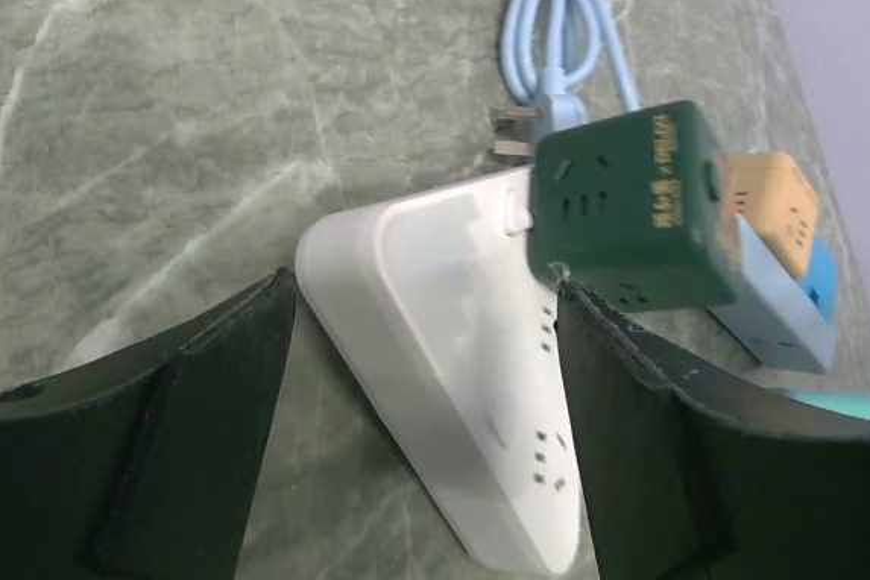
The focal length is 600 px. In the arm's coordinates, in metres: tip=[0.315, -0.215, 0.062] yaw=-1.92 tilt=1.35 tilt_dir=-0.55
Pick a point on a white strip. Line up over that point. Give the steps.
White strip: at (450, 369)
Spot straight below the gripper: (409, 294)
Error right in the picture ≈ 0.017 m
Error up in the picture ≈ -0.017 m
Picture right, in the arm's axes = (cos(yaw), sin(yaw)) = (cos(-1.92), sin(-1.92)) = (-0.342, -0.940)
Picture up, in the arm's axes = (-sin(yaw), cos(yaw)) = (0.940, -0.342)
Move = error right · picture right + error up · picture up = 0.017 · (-0.342, -0.940) + (-0.017) · (0.940, -0.342) = (-0.022, -0.010) m
Goal = tip + move = (0.315, -0.215) + (-0.022, -0.010) = (0.293, -0.225) m
Distance to move = √((-0.022)² + (-0.010)²) = 0.024 m
Already lined up (within 0.02 m)? 0.024 ≥ 0.02, so no
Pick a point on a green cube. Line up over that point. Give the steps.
Green cube: at (624, 208)
Spot straight below the gripper: (409, 294)
Error right in the picture ≈ 0.061 m
Error up in the picture ≈ 0.033 m
Picture right, in the arm's axes = (cos(yaw), sin(yaw)) = (cos(-1.92), sin(-1.92)) = (-0.342, -0.940)
Picture up, in the arm's axes = (-sin(yaw), cos(yaw)) = (0.940, -0.342)
Move = error right · picture right + error up · picture up = 0.061 · (-0.342, -0.940) + 0.033 · (0.940, -0.342) = (0.010, -0.069) m
Goal = tip + move = (0.315, -0.215) + (0.010, -0.069) = (0.325, -0.284) m
Distance to move = √(0.010² + (-0.069)²) = 0.070 m
Already lined up (within 0.02 m)? 0.070 ≥ 0.02, so no
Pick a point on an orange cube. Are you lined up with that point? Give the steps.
Orange cube: at (776, 201)
Spot straight below the gripper: (409, 294)
Error right in the picture ≈ 0.236 m
Error up in the picture ≈ 0.093 m
Picture right, in the arm's axes = (cos(yaw), sin(yaw)) = (cos(-1.92), sin(-1.92)) = (-0.342, -0.940)
Picture up, in the arm's axes = (-sin(yaw), cos(yaw)) = (0.940, -0.342)
Move = error right · picture right + error up · picture up = 0.236 · (-0.342, -0.940) + 0.093 · (0.940, -0.342) = (0.007, -0.254) m
Goal = tip + move = (0.315, -0.215) + (0.007, -0.254) = (0.322, -0.469) m
Distance to move = √(0.007² + (-0.254)²) = 0.254 m
Lined up (within 0.02 m)? 0.254 ≥ 0.02, so no
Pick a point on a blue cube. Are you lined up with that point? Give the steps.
Blue cube: at (791, 298)
Spot straight below the gripper: (409, 294)
Error right in the picture ≈ 0.274 m
Error up in the picture ≈ 0.050 m
Picture right, in the arm's axes = (cos(yaw), sin(yaw)) = (cos(-1.92), sin(-1.92)) = (-0.342, -0.940)
Picture up, in the arm's axes = (-sin(yaw), cos(yaw)) = (0.940, -0.342)
Move = error right · picture right + error up · picture up = 0.274 · (-0.342, -0.940) + 0.050 · (0.940, -0.342) = (-0.047, -0.275) m
Goal = tip + move = (0.315, -0.215) + (-0.047, -0.275) = (0.268, -0.490) m
Distance to move = √((-0.047)² + (-0.275)²) = 0.279 m
Lined up (within 0.02 m)? 0.279 ≥ 0.02, so no
